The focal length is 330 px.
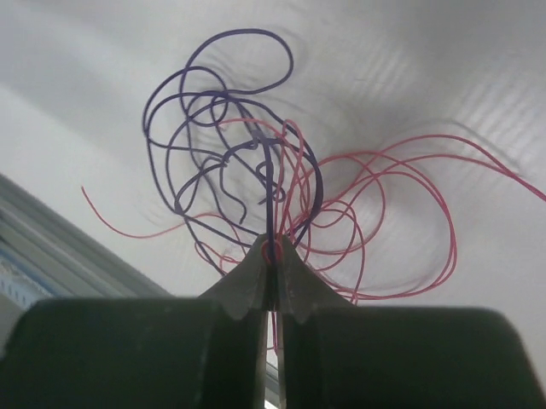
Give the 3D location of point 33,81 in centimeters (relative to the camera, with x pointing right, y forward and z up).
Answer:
(-18.1, 24.4, 8.8)

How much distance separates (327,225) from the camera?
0.667 ft

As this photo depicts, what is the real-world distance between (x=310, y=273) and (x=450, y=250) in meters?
0.120

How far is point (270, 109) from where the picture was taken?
19.1 centimetres

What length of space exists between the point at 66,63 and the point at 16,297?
11.15 inches

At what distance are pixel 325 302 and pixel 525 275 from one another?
154 mm

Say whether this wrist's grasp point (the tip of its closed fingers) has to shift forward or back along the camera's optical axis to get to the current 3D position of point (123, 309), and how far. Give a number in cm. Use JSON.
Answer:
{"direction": "back", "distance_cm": 11.6}

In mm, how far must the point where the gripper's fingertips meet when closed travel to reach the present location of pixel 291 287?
62

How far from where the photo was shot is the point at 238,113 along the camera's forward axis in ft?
0.650

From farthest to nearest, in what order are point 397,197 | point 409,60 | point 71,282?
point 71,282
point 397,197
point 409,60

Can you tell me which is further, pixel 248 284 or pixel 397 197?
pixel 397 197

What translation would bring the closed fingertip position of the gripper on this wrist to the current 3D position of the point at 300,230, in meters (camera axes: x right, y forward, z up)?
(0.016, 0.060, -0.001)

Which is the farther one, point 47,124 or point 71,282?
point 71,282

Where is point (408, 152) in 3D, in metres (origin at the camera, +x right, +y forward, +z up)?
(0.068, 0.173, 0.025)

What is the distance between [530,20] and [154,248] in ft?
0.855

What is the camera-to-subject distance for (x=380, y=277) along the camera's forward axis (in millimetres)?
203

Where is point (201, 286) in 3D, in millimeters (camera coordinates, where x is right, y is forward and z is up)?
(-59, 258, -67)

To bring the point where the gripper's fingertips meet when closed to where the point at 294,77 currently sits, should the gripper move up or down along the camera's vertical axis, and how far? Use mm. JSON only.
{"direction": "up", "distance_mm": 84}

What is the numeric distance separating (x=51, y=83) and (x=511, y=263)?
31.7 cm

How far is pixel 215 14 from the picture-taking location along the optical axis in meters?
0.183

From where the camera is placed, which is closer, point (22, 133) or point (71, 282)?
point (22, 133)

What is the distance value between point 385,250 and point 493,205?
60mm

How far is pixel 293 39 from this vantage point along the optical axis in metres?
0.174

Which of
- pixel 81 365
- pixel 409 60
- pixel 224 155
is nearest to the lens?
pixel 81 365

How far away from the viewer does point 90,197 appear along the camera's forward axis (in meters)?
0.267

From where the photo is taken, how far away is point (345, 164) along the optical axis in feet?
0.612

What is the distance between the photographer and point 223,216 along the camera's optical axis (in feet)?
0.747
